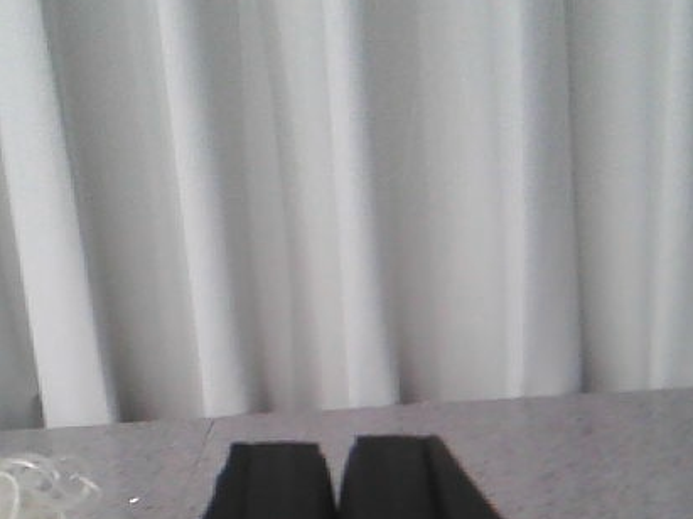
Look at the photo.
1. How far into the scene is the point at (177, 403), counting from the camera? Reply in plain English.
In this image, the depth of the point at (177, 403) is roughly 29.9in.
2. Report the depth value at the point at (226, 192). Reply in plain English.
Judging by eye, the point at (226, 192) is 27.7in from the camera.
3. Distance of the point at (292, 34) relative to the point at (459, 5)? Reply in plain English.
The point at (459, 5) and the point at (292, 34) sit about 5.4in from each other.
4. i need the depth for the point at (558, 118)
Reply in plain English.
The depth of the point at (558, 118) is 27.2in.
